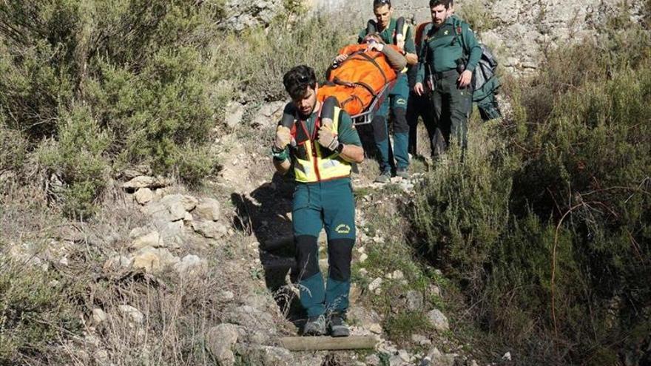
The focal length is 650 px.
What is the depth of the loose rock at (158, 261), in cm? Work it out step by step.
Opposite edges: (132, 256), (179, 261)
Physical size: about 36.3 cm
Size in pixels = sqrt((179 - 132)^2 + (261 - 256)^2) = 47 px
Distance from the camera = focal length * physical size / size in pixels = 650 * 36.3 / 47 = 502.0 cm
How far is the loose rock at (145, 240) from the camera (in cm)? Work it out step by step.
Opposite edges: (130, 245), (164, 243)
Physical size: about 27.5 cm
Size in pixels = sqrt((164 - 130)^2 + (245 - 243)^2) = 34 px
Distance from the camera = focal length * physical size / size in pixels = 650 * 27.5 / 34 = 525.7 cm
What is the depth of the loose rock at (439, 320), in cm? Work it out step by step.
Opposite edges: (429, 310), (447, 330)
Physical size: about 21.2 cm
Size in pixels = sqrt((447 - 429)^2 + (330 - 310)^2) = 27 px
Distance from the camera = focal length * physical size / size in pixels = 650 * 21.2 / 27 = 510.4 cm
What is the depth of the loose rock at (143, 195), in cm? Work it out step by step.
Opposite edges: (133, 195), (154, 195)
Physical size: about 19.6 cm
Size in pixels = 154 - 133 = 21 px
Distance from the camera = focal length * physical size / size in pixels = 650 * 19.6 / 21 = 606.7 cm
